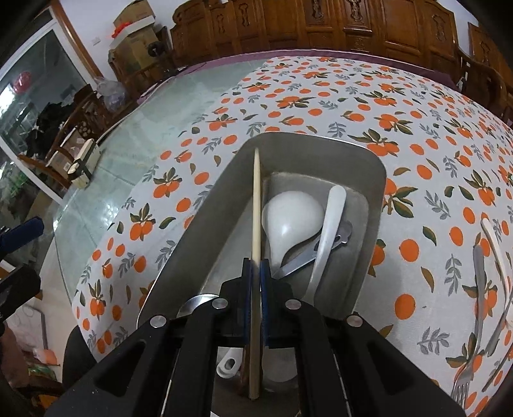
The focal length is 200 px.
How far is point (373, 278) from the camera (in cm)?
13.2
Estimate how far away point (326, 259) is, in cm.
13.7
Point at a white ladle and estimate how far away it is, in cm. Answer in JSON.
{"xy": [292, 218], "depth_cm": 15.1}
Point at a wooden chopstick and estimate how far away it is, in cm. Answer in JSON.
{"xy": [256, 205], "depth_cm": 15.6}
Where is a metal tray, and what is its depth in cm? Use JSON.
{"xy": [359, 151], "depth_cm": 13.4}
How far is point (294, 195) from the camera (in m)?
0.163
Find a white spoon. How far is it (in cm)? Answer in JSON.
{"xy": [330, 231], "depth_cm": 14.0}
